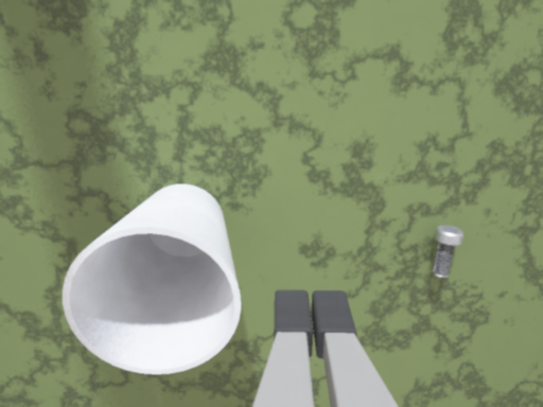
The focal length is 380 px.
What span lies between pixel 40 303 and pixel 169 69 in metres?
0.198

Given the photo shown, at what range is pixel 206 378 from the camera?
0.320m

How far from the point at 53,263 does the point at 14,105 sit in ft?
0.362

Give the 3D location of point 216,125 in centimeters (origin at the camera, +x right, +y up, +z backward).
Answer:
(-3.6, 5.1, -24.7)

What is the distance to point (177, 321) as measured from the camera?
0.715ft

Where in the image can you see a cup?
(157, 285)

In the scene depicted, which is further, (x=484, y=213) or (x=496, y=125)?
(x=484, y=213)

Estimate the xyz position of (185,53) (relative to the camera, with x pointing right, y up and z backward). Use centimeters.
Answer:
(-5.2, 9.1, -23.1)

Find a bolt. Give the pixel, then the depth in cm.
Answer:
(445,248), 27.6 cm

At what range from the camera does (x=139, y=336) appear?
204 millimetres

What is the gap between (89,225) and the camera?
0.868 feet

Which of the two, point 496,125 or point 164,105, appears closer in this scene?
point 164,105

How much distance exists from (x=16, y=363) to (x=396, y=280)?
1.006 ft

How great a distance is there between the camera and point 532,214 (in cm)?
28.8

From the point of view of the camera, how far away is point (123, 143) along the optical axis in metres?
0.247

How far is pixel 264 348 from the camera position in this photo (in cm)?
31.3

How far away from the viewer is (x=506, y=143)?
0.266 metres

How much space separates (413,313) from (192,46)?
0.261m

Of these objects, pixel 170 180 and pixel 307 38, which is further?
pixel 170 180
